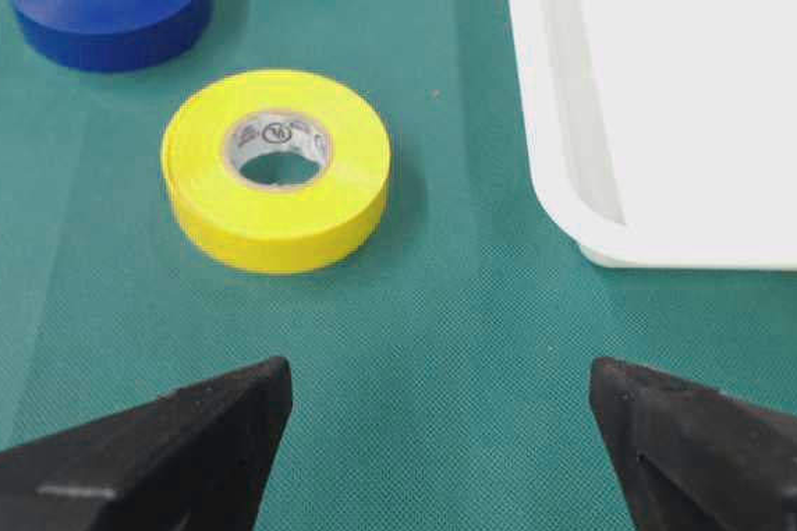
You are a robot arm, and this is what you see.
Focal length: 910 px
object width the yellow roll: 71 mm
